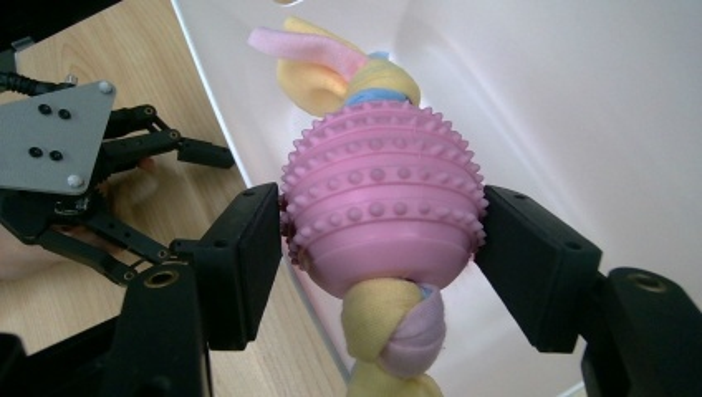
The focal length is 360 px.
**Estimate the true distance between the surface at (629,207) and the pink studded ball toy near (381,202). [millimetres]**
Straight line: 199 mm.

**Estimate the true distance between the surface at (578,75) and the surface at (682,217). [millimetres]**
Straight line: 90 mm.

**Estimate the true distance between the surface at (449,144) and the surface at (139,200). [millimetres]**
Straight line: 281 mm.

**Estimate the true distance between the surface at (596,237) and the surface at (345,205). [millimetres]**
Straight line: 222 mm.

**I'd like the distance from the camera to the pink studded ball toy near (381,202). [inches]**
I'd say 3.0 in.

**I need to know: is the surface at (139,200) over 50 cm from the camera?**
No.

